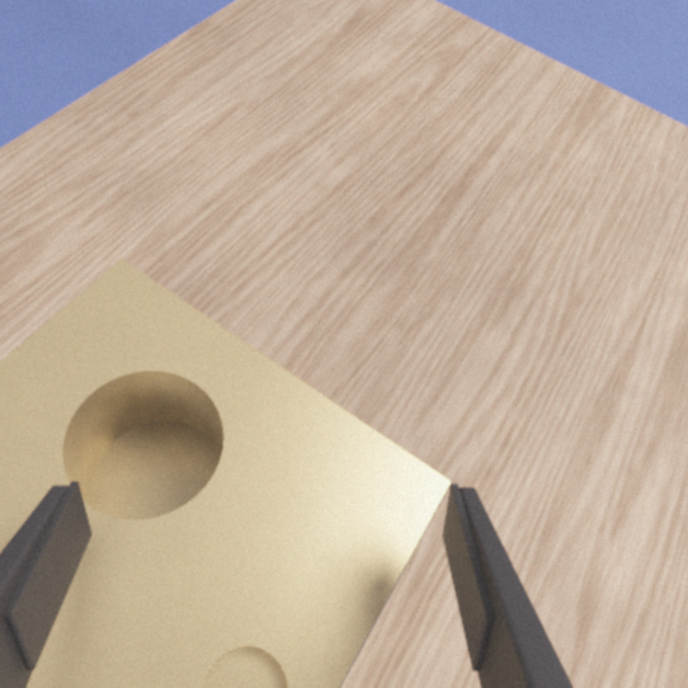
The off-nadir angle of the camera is 31 deg.
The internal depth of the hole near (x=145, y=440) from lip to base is 3 centimetres.
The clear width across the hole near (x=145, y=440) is 4 centimetres.
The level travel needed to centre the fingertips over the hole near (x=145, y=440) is 3 centimetres.
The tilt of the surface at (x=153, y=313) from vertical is 90 deg.
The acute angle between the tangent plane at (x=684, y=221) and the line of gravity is 90 deg.
